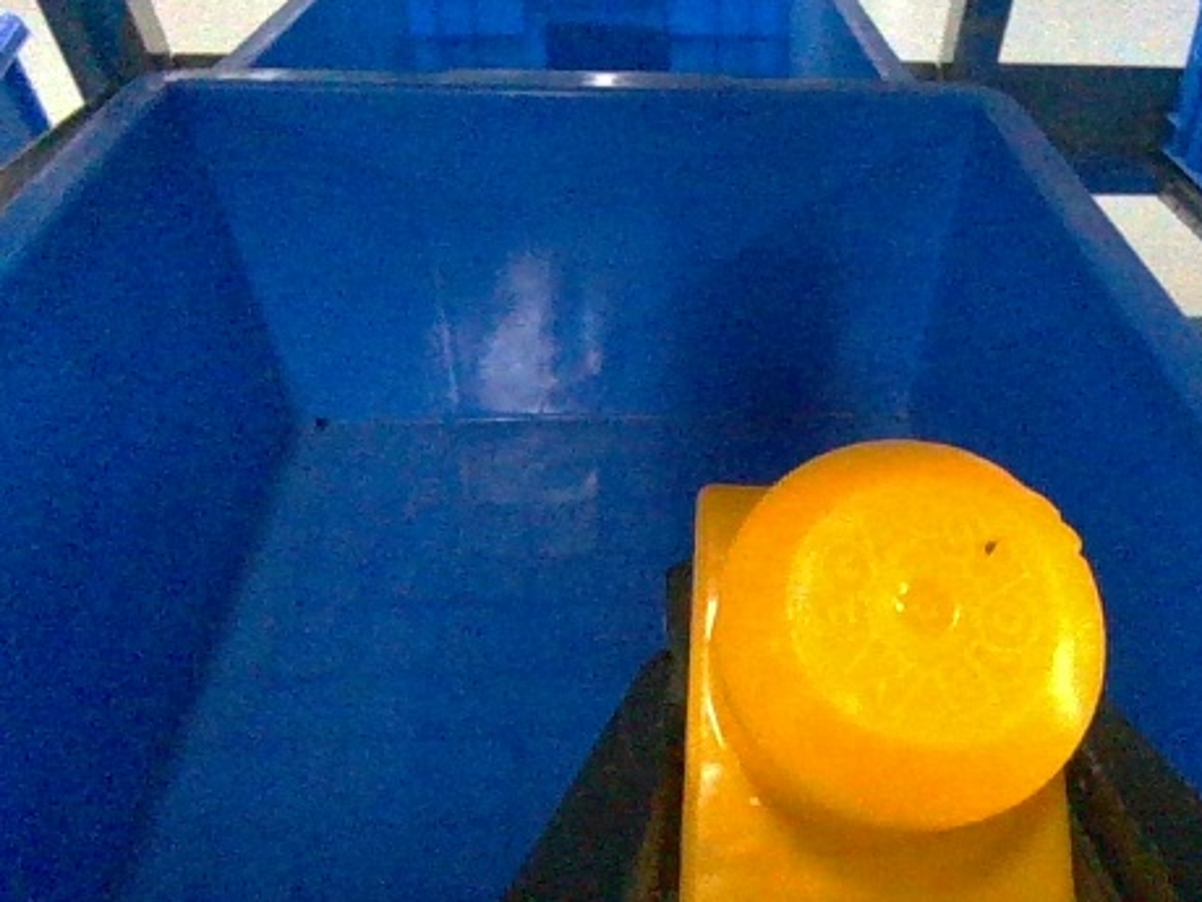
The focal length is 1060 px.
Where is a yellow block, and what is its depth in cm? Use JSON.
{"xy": [900, 641], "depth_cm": 6.9}
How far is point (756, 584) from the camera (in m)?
0.07
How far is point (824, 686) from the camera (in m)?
0.07
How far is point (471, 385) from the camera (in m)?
0.51
